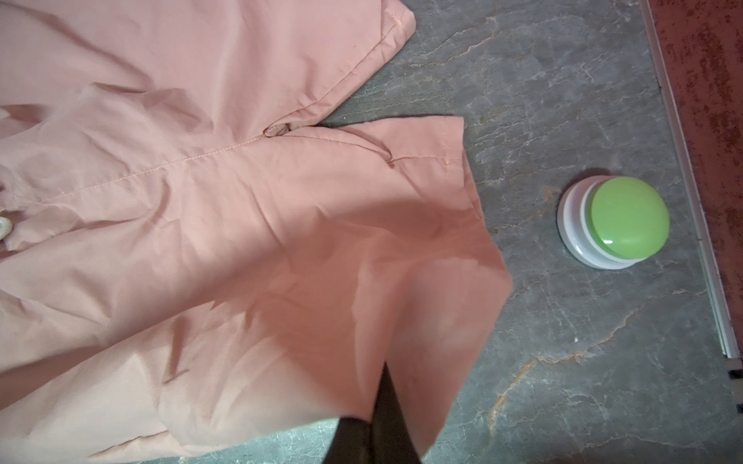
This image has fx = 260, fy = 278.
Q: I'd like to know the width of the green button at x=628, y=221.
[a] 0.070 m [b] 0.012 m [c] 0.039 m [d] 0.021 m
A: a
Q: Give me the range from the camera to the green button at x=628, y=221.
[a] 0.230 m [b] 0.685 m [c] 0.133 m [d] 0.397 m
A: a
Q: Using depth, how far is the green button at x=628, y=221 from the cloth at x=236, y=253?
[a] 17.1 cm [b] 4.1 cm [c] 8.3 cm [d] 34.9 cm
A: d
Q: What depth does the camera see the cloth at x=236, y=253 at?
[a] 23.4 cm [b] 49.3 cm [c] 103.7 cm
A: a
